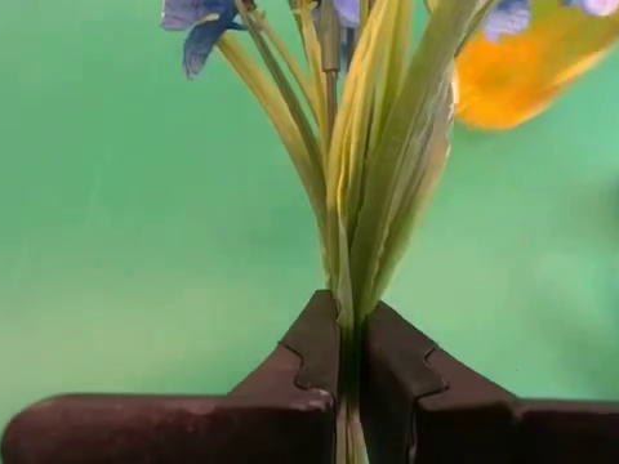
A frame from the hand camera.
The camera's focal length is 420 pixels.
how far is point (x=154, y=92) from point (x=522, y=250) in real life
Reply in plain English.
I get 0.233 metres.
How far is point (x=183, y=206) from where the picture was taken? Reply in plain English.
Looks like 0.224 metres.
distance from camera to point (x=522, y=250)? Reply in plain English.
I'd say 0.241 metres.
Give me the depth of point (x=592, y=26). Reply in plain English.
Roughly 0.186 metres from the viewpoint.
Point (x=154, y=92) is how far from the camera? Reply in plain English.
Around 0.244 metres.
